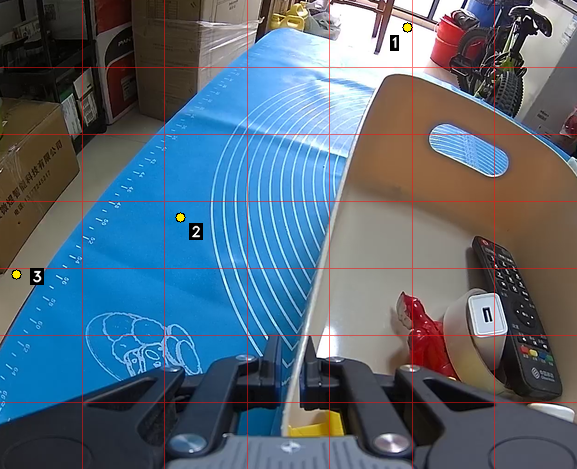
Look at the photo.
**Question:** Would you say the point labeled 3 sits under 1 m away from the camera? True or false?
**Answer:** True

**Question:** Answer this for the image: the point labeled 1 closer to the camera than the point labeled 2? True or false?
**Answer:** False

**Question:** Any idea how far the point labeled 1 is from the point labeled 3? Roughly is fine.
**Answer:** Approximately 3.05 m

